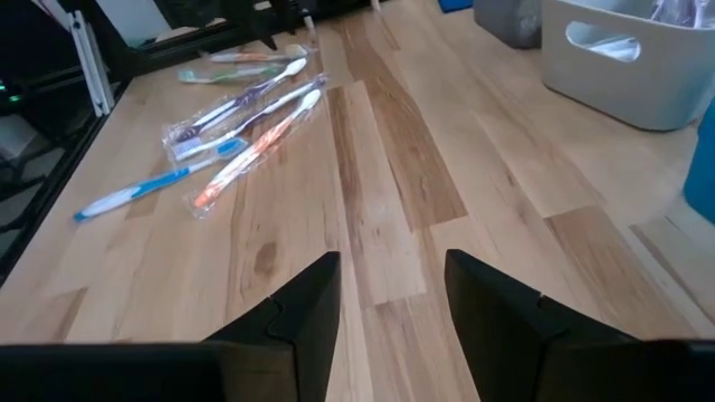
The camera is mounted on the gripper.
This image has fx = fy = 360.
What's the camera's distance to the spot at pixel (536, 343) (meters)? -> 0.060m.
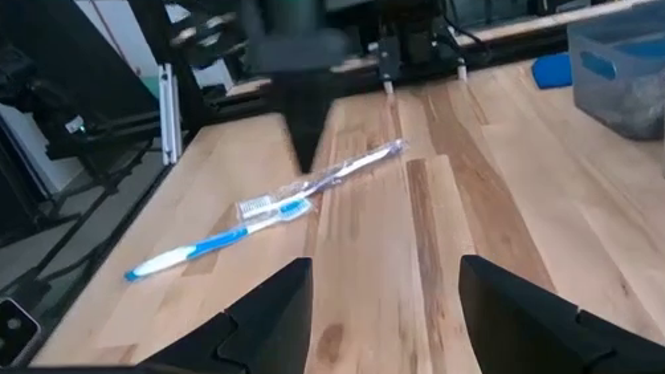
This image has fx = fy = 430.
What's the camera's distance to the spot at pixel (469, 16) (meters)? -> 3.500m.
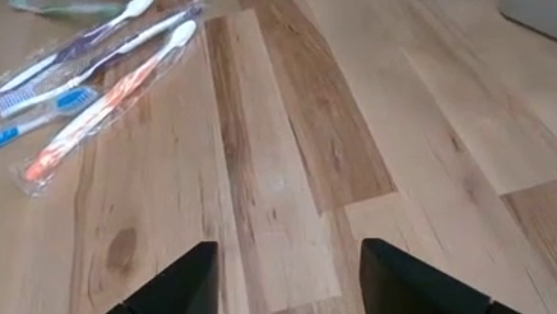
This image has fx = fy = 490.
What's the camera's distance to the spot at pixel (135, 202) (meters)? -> 0.289m.
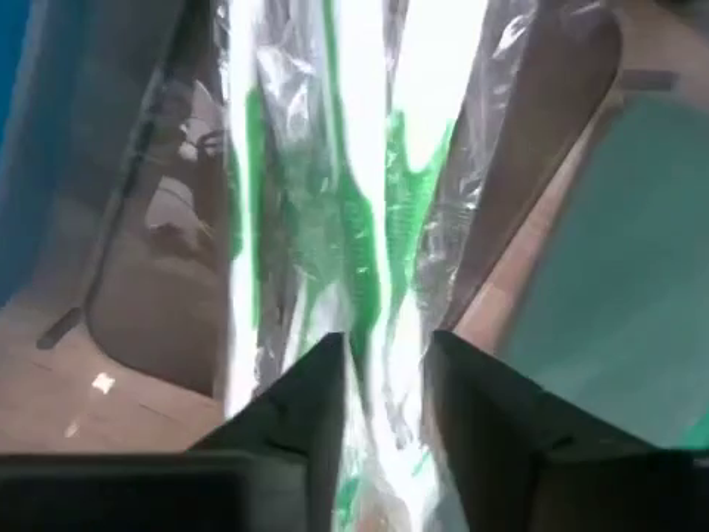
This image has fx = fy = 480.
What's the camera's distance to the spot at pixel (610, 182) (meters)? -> 0.157m.
